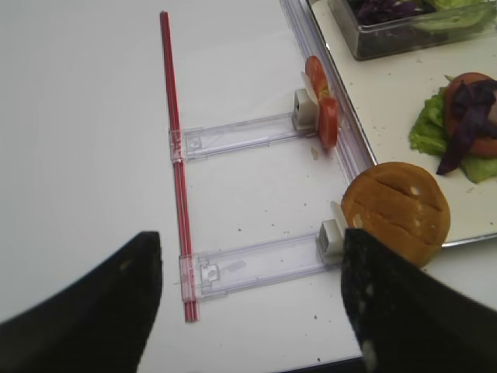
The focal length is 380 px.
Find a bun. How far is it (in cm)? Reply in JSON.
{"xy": [396, 201], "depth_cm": 29.1}
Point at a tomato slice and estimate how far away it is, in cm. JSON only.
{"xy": [328, 109], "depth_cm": 33.9}
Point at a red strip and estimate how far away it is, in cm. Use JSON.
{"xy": [182, 205], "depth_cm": 36.4}
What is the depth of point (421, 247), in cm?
27.1
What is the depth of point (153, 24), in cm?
50.7
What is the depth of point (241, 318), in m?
0.307
